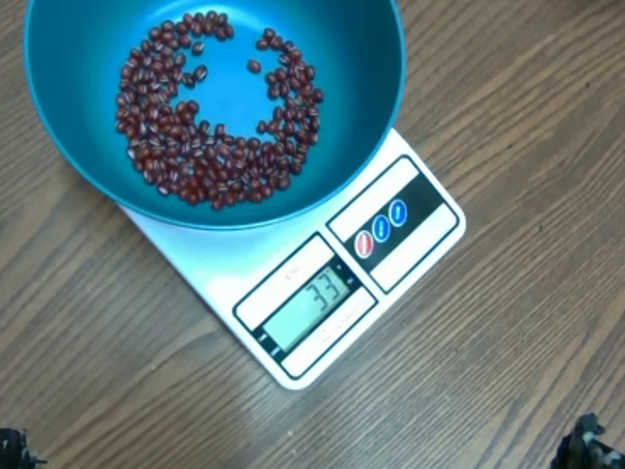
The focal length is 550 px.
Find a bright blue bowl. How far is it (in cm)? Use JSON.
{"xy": [324, 0], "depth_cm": 29.1}
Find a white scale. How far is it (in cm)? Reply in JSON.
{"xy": [297, 280], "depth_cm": 31.3}
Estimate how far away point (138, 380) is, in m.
0.313
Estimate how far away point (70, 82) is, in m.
0.263
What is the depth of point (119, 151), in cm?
28.4
